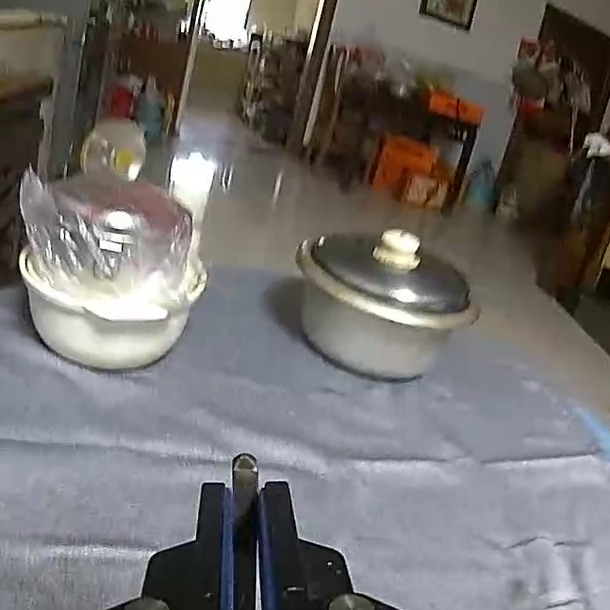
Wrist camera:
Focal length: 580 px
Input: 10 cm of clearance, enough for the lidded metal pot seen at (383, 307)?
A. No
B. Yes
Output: A
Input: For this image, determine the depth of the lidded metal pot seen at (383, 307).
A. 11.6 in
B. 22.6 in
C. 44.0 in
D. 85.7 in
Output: B
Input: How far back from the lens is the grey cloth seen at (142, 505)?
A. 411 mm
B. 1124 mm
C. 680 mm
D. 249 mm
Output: A
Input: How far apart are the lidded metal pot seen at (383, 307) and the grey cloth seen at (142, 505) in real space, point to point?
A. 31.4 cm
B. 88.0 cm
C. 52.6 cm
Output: A
